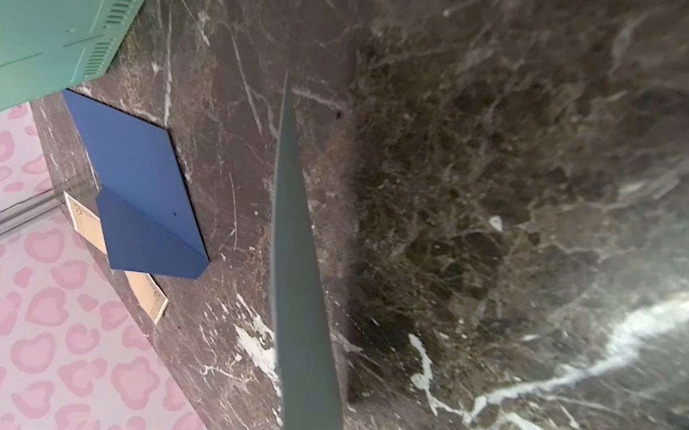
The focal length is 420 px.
Prompt: the depth at the surface at (324, 94)? Report lengths in cm. Leave out the unit.
Response: 16.6

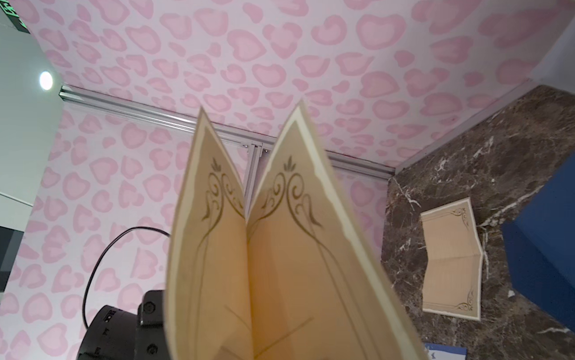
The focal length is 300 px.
Prompt: the depth at the surface at (478, 17)? Report lengths in cm. Leave out the unit.
Response: 48.0

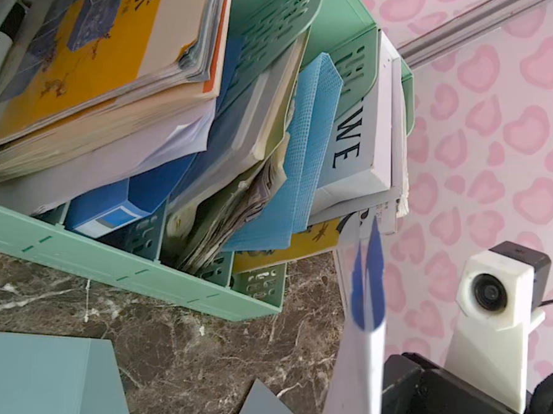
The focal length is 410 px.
Prompt: the depth at the surface at (177, 319)? Report lengths in cm. Leave out the unit.
Response: 51.7

